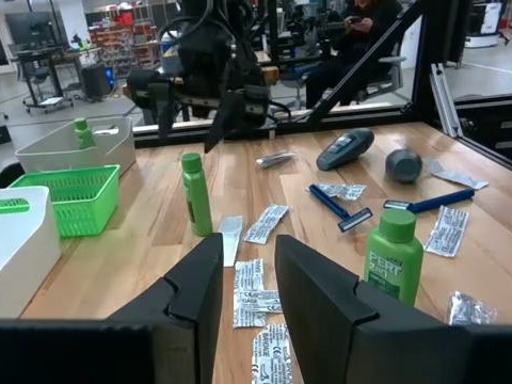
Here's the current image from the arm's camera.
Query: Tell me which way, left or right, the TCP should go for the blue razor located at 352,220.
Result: Right!
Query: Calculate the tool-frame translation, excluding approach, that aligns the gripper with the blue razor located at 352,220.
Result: You'd move 141 millimetres to the right and 105 millimetres down.
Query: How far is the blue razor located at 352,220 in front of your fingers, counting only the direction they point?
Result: Close to 262 millimetres.
